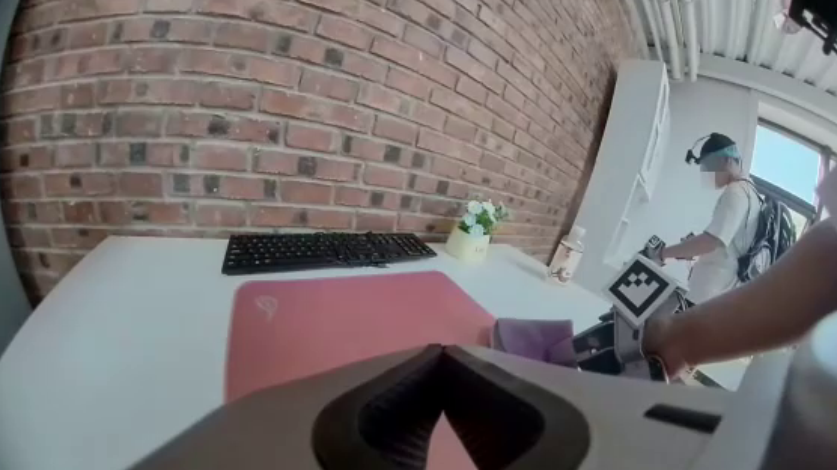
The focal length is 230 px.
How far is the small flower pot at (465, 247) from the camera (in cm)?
65.6
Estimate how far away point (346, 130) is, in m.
0.453
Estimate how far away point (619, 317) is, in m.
0.209
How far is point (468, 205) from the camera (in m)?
0.565
